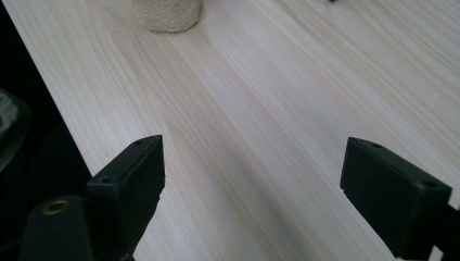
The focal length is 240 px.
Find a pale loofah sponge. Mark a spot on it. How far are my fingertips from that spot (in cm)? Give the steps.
Where the fingertips would meet: at (248, 144), depth ~ 11.2 cm
Pale loofah sponge: at (165, 15), depth ~ 19.2 cm
Forward = object depth - fingertip depth = 19.2 - 11.2 = 8.0 cm
Right of the fingertips ~ -6.1 cm
Down from the fingertips ~ -10.0 cm
Total distance = sqrt(forward**2 + right**2 + down**2) = sqrt(8.0**2 + (-6.1)**2 + (-10.0)**2) = 14.2 cm
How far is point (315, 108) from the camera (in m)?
0.18
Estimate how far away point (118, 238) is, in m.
0.06
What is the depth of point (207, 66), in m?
0.20
